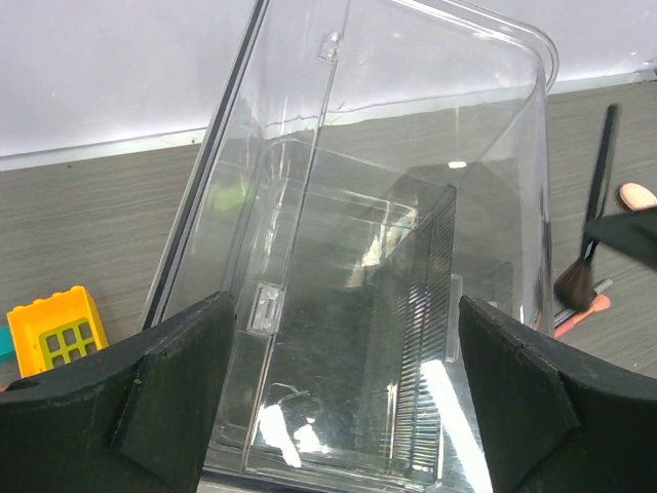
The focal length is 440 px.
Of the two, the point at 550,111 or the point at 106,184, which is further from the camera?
the point at 550,111

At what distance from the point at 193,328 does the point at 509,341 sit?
0.077m

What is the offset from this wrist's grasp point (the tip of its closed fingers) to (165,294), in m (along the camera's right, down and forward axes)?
(-0.060, -0.003, 0.003)

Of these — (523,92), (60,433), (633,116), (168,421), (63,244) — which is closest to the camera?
(60,433)

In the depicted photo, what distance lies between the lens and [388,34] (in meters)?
0.248

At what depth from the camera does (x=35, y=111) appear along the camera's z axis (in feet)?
1.525

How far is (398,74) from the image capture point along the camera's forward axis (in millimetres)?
273

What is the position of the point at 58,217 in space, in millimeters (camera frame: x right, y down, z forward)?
(-283, -31, 479)

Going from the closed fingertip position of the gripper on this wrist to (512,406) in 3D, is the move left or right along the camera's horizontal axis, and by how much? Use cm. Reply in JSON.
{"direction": "right", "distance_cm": 3.6}

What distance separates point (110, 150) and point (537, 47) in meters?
0.456

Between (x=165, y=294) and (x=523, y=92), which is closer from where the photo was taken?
(x=165, y=294)

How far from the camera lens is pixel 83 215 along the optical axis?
484 millimetres

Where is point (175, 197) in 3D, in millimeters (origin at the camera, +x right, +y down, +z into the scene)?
(-172, -55, 511)

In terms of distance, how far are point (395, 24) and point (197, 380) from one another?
0.706 feet

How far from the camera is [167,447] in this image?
0.323 ft

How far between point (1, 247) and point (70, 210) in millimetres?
71

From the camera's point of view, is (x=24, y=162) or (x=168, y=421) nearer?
(x=168, y=421)

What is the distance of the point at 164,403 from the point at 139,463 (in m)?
0.014

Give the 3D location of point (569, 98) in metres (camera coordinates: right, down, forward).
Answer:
(0.394, -0.243, 0.702)

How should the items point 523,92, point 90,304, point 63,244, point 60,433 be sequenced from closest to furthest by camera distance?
point 60,433 < point 523,92 < point 90,304 < point 63,244

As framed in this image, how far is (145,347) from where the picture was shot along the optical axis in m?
0.098

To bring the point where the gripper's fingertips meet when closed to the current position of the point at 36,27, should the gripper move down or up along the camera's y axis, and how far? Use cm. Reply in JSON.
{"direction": "up", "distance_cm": 20.5}

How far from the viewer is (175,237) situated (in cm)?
15.8

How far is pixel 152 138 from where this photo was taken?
537 mm

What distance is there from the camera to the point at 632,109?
722mm

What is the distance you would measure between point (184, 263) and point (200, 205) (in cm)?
2.3

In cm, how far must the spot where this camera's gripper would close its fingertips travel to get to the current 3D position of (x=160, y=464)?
7.3
